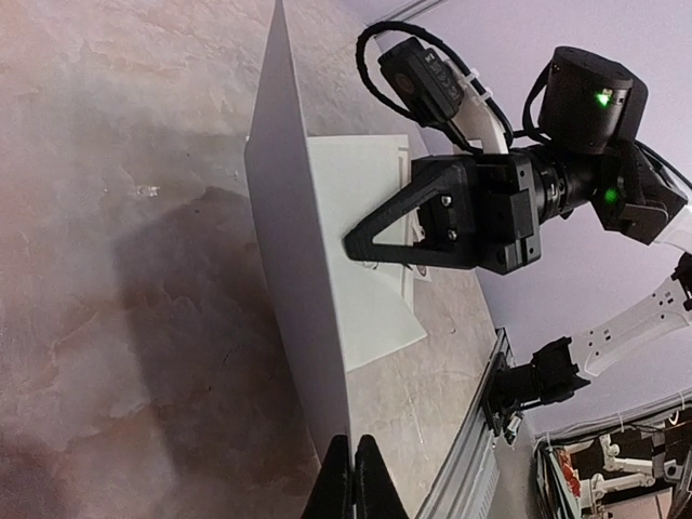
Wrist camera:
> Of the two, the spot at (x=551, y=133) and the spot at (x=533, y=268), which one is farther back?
The spot at (x=533, y=268) is further away.
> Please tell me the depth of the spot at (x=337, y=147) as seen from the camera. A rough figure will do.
Approximately 0.20m.
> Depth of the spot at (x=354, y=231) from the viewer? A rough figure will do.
0.21m from the camera.
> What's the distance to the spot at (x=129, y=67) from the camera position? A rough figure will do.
Somewhere near 0.18m.
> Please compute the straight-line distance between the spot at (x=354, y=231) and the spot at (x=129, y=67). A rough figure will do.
Straight line: 0.17m.
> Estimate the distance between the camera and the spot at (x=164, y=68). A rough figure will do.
Roughly 0.21m from the viewpoint.
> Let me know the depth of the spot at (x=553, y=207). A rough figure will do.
I'd say 0.23m.
